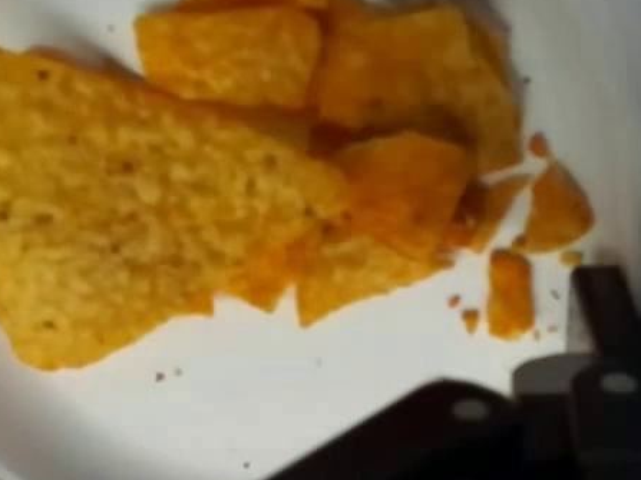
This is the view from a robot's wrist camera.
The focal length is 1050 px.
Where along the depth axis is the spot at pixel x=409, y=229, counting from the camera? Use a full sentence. The distance from the camera to the spot at pixel x=409, y=229 is 163 mm.
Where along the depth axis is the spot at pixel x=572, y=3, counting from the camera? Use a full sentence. The distance from the camera to the spot at pixel x=572, y=3 is 149 mm.
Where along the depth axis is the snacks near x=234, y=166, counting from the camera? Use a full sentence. The distance from the camera to the snacks near x=234, y=166 is 168 mm.
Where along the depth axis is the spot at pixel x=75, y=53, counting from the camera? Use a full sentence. The distance from the camera to the spot at pixel x=75, y=53 is 176 mm.
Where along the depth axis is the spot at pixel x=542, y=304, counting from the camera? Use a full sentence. The distance from the camera to the spot at pixel x=542, y=304 is 171 mm.
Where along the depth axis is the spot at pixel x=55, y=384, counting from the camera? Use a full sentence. The distance from the camera to the spot at pixel x=55, y=384 is 195 mm.
